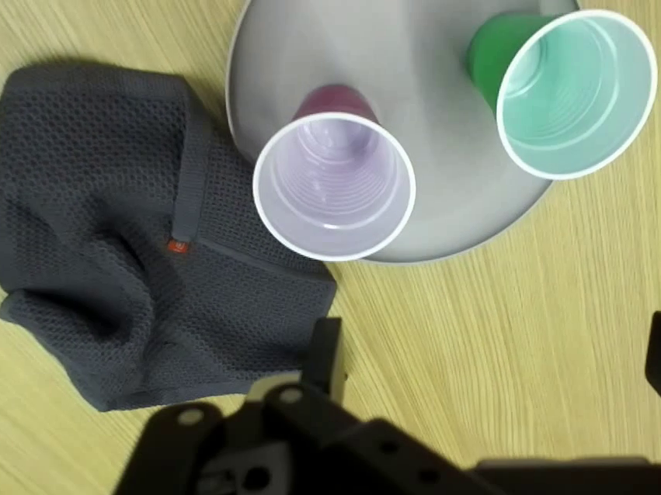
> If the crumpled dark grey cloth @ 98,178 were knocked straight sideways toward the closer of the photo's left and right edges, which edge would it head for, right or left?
left
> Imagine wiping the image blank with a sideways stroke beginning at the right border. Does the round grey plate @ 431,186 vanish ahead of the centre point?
yes
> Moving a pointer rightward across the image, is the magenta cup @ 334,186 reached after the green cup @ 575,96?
no
